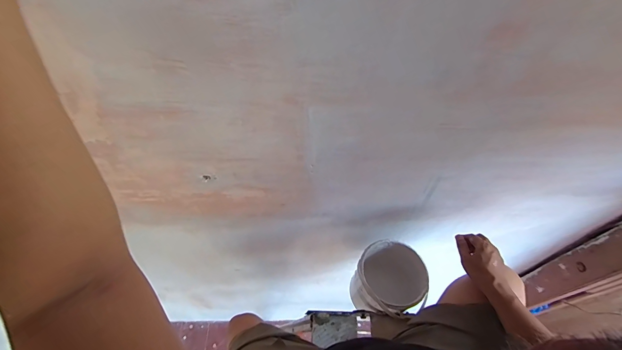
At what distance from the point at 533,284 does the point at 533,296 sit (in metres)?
0.053

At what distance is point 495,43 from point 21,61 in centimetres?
49.0

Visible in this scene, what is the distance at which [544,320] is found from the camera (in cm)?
168.2

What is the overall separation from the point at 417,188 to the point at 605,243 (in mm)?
648

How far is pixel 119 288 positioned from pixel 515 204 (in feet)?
2.883

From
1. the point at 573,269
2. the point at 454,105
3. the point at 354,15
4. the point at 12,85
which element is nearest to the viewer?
the point at 12,85

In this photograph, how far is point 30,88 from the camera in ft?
0.653

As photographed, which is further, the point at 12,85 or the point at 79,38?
the point at 79,38

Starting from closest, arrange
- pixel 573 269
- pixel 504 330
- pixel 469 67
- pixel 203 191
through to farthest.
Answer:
1. pixel 469 67
2. pixel 504 330
3. pixel 203 191
4. pixel 573 269

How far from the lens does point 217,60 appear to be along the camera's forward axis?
1.391 feet

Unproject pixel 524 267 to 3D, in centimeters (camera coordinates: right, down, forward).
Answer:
(78.0, 33.9, 111.7)

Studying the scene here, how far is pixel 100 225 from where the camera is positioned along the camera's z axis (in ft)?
0.770

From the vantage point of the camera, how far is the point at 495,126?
534 mm

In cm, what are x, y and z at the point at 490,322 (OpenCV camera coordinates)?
(34.3, 28.2, 58.3)

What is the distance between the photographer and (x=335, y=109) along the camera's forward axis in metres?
0.508

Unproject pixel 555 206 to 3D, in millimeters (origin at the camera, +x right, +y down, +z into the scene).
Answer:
(639, 83, 797)

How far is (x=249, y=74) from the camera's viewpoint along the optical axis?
1.458 ft

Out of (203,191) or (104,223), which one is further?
(203,191)

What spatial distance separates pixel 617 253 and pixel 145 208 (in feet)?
4.273

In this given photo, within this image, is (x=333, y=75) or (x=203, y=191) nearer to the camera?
(x=333, y=75)

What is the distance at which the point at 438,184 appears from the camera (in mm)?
696

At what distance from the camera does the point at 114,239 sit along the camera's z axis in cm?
24.4

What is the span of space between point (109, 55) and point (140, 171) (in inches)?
11.07
